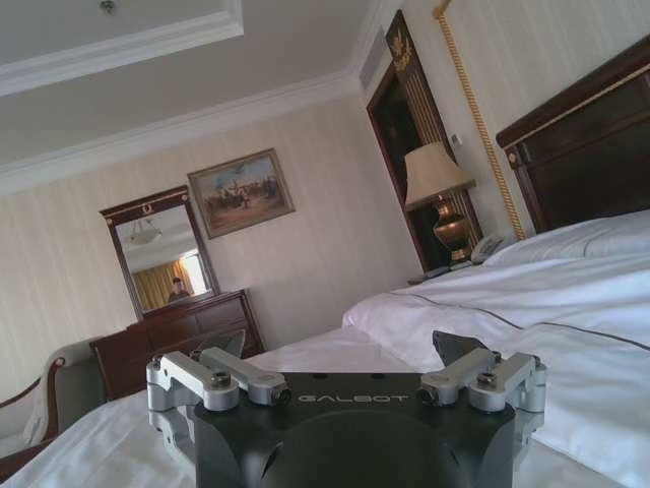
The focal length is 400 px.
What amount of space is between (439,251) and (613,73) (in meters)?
2.312

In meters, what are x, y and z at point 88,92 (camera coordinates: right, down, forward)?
(-1.590, -1.057, 2.698)

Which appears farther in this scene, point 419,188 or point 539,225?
point 419,188

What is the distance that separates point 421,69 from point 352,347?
6.941ft

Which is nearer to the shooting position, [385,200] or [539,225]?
[539,225]

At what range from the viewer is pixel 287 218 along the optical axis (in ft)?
11.817

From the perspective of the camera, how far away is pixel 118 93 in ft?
9.301

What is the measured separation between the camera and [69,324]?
10.826 feet

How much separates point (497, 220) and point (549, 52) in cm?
96.1

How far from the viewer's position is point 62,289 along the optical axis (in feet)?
10.888

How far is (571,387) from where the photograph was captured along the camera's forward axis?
0.436 m

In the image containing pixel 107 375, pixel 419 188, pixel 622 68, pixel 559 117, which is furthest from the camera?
pixel 107 375

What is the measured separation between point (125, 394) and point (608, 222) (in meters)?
3.075

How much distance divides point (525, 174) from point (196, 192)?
264.9 centimetres

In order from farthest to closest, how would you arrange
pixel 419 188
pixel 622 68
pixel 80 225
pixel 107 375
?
pixel 80 225 > pixel 107 375 > pixel 419 188 > pixel 622 68

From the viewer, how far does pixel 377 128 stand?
367.4cm

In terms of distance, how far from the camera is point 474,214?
2.520m

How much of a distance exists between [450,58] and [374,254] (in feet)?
6.001

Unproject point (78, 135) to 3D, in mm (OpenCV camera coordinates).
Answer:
(-1982, -906, 3224)

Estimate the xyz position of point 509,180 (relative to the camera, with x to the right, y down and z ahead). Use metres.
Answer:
(0.992, -0.350, 2.099)

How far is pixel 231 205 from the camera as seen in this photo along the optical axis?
11.630ft

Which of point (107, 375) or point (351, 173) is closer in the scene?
point (107, 375)

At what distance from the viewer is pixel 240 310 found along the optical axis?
9.911 feet
